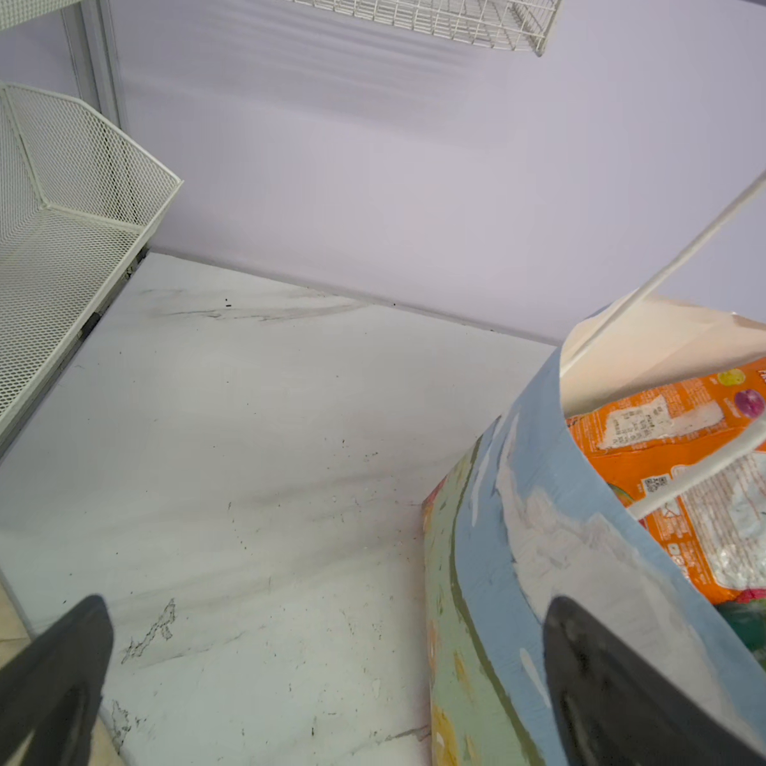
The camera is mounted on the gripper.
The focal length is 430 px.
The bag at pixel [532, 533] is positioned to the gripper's right.
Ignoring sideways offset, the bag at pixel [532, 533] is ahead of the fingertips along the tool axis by 0.062 m.
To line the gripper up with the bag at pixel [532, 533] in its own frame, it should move 0.078 m to the right and 0.039 m down.
